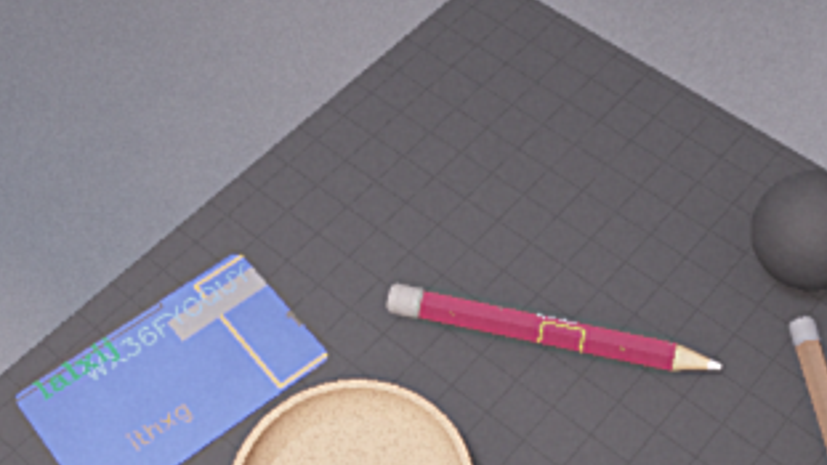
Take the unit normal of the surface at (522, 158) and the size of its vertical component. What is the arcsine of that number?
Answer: Approx. 90°.
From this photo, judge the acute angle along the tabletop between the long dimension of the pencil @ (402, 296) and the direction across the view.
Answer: Approx. 15°.
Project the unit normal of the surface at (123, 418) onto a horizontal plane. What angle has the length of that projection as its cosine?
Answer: Approx. 90°.
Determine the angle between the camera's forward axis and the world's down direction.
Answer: Approx. 35°.
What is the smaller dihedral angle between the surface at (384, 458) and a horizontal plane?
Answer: Approx. 0°.
